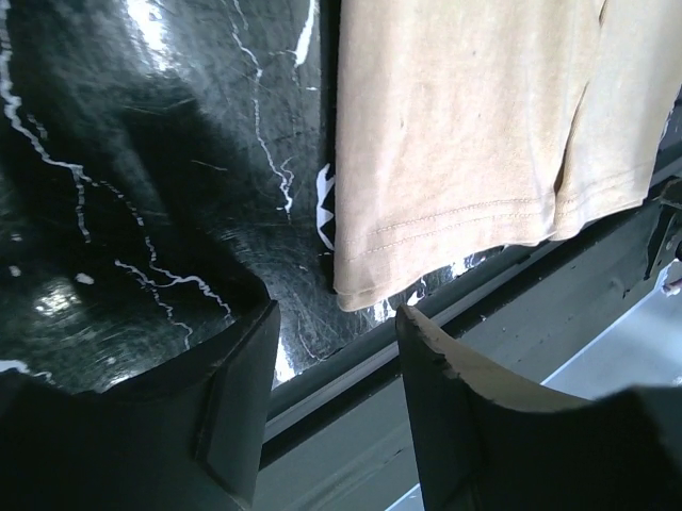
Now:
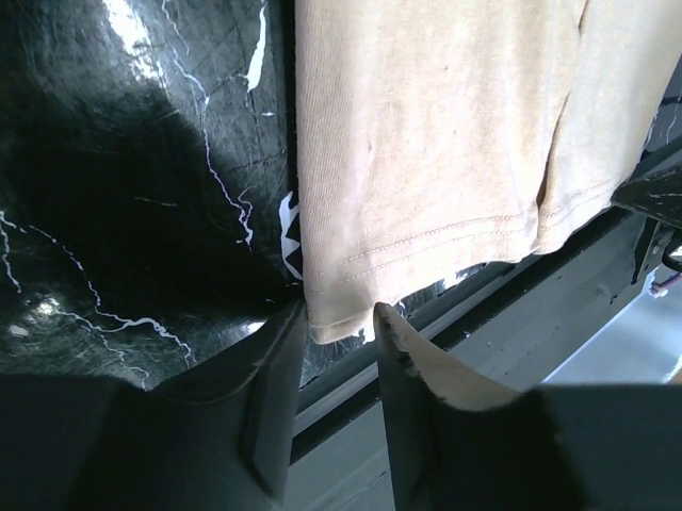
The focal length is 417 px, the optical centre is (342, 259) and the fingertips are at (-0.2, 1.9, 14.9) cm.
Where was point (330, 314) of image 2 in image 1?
[358, 282]
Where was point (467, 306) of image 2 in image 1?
[484, 290]
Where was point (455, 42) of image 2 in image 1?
[483, 27]
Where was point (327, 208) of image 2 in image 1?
[361, 179]
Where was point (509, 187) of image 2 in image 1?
[529, 171]
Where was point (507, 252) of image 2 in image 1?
[525, 235]
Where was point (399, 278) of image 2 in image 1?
[422, 253]
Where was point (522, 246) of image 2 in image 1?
[540, 230]
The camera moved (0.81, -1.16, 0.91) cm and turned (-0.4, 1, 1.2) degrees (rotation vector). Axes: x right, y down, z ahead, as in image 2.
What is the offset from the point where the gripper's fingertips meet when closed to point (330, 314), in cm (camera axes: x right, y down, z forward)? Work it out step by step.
Same point in image 1: (358, 282)
Lens distortion: small
Corrected for the turn = (358, 282) rotated by (0.4, -1, -1.2) degrees = (351, 279)
Parallax in y = 279 - 314 = -35 px
Pixels from centre = 279 - 259 = 20 px
Depth = (focal length * move down - pixels from centre * move ahead) / parallax = (417 * (-1.16) - 20 * 0.91) / (-35) = (-483.72 - 18.2) / (-35) = -501.92 / (-35) = 14.3 cm
Right of the camera = (x - centre x) * depth / focal length = (330 - 342) * 14.3 / 417 = -0.4 cm
Down from the camera = (y - centre y) * depth / focal length = (314 - 259) * 14.3 / 417 = 1.9 cm
From the fingertips = (right, down, depth) - fingertips = (-0.4, 1.9, 14.3) - (-0.2, 1.9, 14.9) = (-0.2, 0.0, -0.6) cm
Between the fingers? yes
